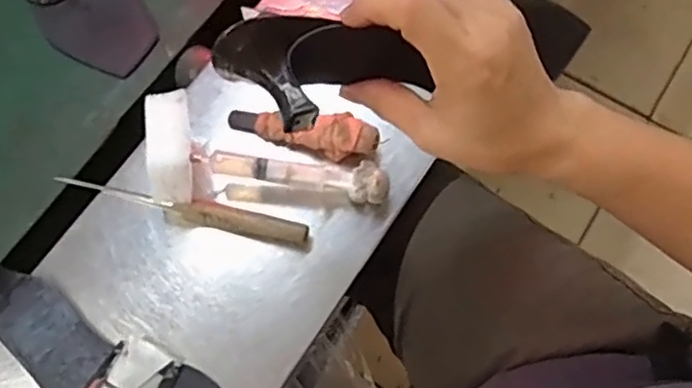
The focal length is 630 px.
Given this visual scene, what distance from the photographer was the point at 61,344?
42.6 centimetres

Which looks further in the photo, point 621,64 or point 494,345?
point 621,64

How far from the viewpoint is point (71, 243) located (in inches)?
18.07

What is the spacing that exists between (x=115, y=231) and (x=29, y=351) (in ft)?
0.325

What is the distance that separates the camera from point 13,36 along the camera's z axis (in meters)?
0.552

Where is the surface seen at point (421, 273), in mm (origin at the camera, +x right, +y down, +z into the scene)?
(60, 63, 499)

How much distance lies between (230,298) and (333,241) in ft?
0.280

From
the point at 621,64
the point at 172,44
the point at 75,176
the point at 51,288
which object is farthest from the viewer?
the point at 621,64

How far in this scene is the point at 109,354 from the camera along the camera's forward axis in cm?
42.7

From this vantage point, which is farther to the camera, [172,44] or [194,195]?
[172,44]

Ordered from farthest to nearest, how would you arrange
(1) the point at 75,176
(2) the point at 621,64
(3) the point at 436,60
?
(2) the point at 621,64 > (1) the point at 75,176 > (3) the point at 436,60

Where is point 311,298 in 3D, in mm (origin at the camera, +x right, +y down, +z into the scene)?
(-25, 75, 454)

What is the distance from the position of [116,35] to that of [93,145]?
105mm

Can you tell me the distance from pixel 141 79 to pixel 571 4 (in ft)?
4.101

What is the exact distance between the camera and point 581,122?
0.333m

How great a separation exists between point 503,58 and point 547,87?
0.040 metres

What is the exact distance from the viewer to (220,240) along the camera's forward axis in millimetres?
465

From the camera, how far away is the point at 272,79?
1.003 ft

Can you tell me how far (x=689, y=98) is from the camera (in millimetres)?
1497

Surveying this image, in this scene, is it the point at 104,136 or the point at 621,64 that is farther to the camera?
the point at 621,64

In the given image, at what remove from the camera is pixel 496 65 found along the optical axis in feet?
0.972

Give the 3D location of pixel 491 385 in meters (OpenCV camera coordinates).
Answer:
(0.107, 0.141, 0.464)

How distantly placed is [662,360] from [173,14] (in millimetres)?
476
